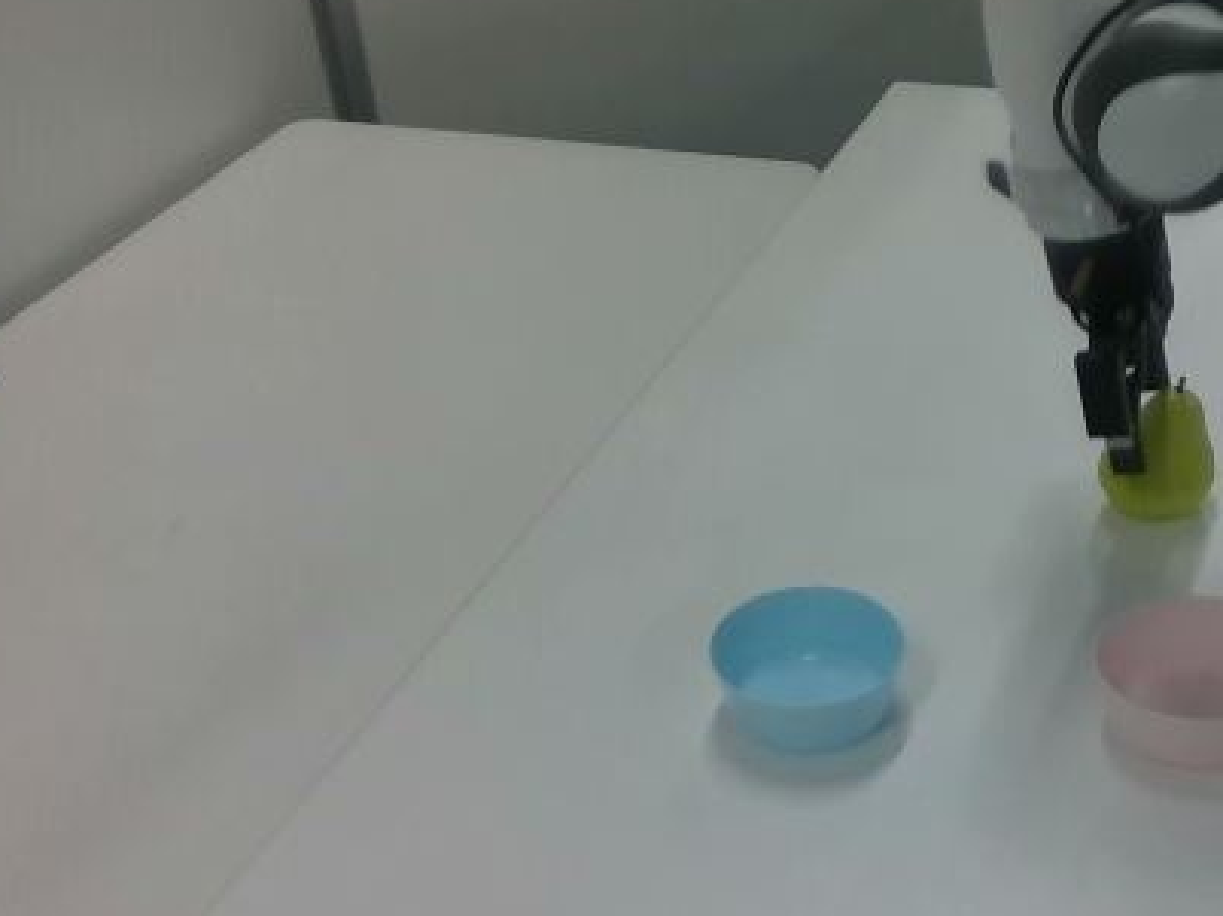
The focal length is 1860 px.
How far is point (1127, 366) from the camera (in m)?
1.17
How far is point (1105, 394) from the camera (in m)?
1.13
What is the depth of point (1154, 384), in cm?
125.7
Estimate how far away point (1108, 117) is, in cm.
94.7
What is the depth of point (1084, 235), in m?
1.11
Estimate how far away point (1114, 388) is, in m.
1.13
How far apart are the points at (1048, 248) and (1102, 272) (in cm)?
3.9
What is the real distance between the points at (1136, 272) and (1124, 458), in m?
0.12
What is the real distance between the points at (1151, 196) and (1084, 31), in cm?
11.8
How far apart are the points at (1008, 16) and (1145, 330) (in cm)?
22.5
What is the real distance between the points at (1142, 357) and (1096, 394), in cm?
4.6
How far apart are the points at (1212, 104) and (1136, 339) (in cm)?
24.9
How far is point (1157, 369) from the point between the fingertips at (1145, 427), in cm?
4.6
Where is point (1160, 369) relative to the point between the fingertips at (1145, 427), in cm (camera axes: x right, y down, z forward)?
1.4, -4.0, 1.8
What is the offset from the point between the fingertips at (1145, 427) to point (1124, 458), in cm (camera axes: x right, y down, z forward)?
-2.3, 2.4, -5.0
